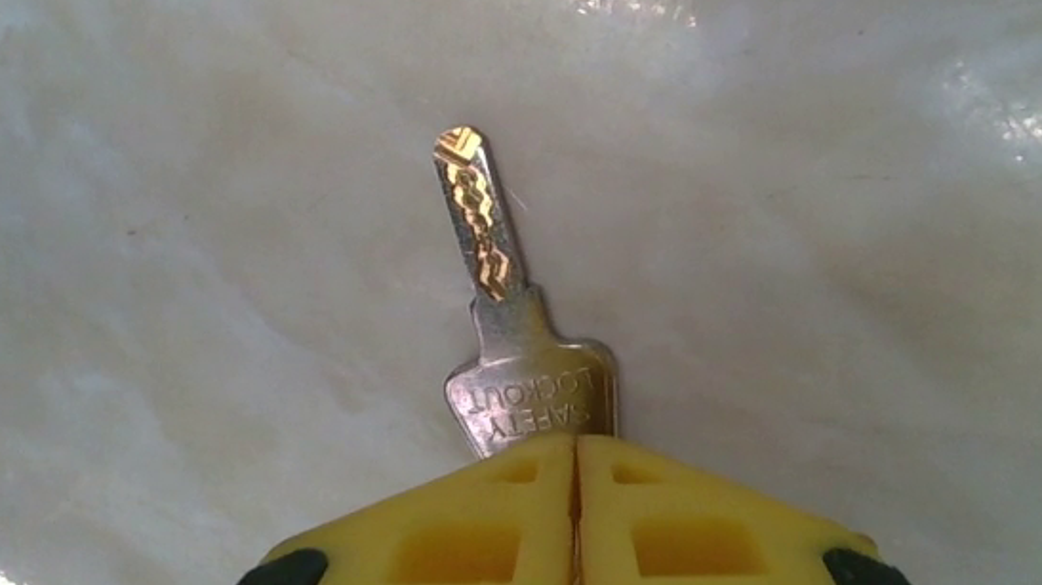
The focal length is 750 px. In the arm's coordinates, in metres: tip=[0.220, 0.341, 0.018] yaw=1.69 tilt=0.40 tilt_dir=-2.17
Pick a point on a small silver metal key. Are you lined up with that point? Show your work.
Small silver metal key: at (507, 315)
Spot straight below the gripper: (599, 435)
Offset right in the picture ≈ -0.012 m
Offset up in the picture ≈ 0.017 m
Picture right, in the arm's axes = (cos(yaw), sin(yaw)) = (cos(1.69), sin(1.69)) = (-0.119, 0.993)
Picture up, in the arm's axes = (-sin(yaw), cos(yaw)) = (-0.993, -0.119)
Move = offset right · picture right + offset up · picture up = -0.012 · (-0.119, 0.993) + 0.017 · (-0.993, -0.119) = (-0.015, -0.014) m
Target = tip + move = (0.220, 0.341) + (-0.015, -0.014) = (0.205, 0.327) m
Length of the move = √((-0.015)² + (-0.014)²) = 0.021 m
Lined up (within 0.02 m)? 0.021 ≥ 0.02, so no
